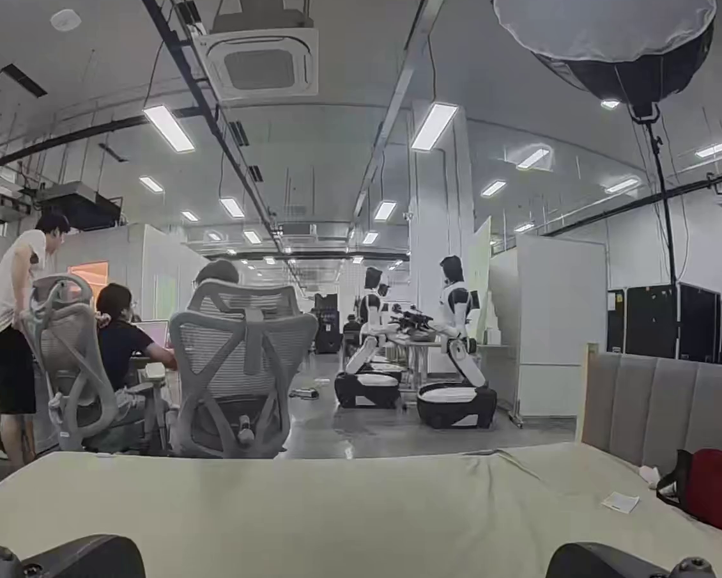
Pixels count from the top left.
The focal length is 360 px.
Could you estimate how far the spot at <102, 399> is from the camera?
roughly 4.1 feet
What's the distance to the spot at <388, 332> from the camera position?
roughly 12.7 feet
Does the spot at <483, 412> lie beyond 4 feet of the camera? Reply YES or NO.
YES
Say how far the spot at <131, 431> is from the spot at <378, 68>.
roughly 18.1 feet
Report the point-to-point distance between the spot at <483, 412> and the spot at <284, 103>.
roughly 19.3 feet
Which one is closer up, the spot at <131, 431> or the spot at <241, 451>?
the spot at <241, 451>
